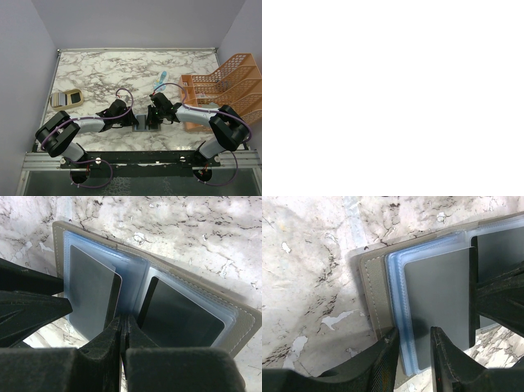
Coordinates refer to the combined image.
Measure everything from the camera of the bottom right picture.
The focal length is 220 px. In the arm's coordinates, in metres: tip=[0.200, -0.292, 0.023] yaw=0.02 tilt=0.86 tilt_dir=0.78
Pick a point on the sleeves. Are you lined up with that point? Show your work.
Sleeves: at (437, 301)
Going straight down, the gripper lands at: (410, 329)
Offset right in the picture ≈ 0.021 m
Offset up in the picture ≈ 0.017 m
Picture right, in the arm's axes = (cos(yaw), sin(yaw)) = (cos(0.02), sin(0.02)) = (1.000, 0.020)
Picture up, in the arm's axes = (-sin(yaw), cos(yaw)) = (-0.020, 1.000)
Move = offset right * picture right + offset up * picture up = 0.021 * (1.000, 0.020) + 0.017 * (-0.020, 1.000) = (0.021, 0.017) m
New position = tip + move = (0.200, -0.292) + (0.021, 0.017) = (0.221, -0.275) m
Length of the move = sqrt(0.021^2 + 0.017^2) = 0.027 m
Lined up (within 0.02 m)? 0.027 >= 0.02, so no
